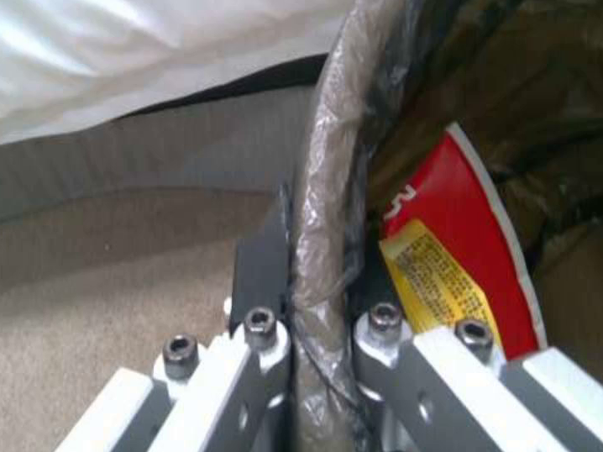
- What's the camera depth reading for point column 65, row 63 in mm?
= 354
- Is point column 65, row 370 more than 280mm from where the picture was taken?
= Yes.
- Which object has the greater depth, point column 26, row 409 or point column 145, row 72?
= point column 26, row 409
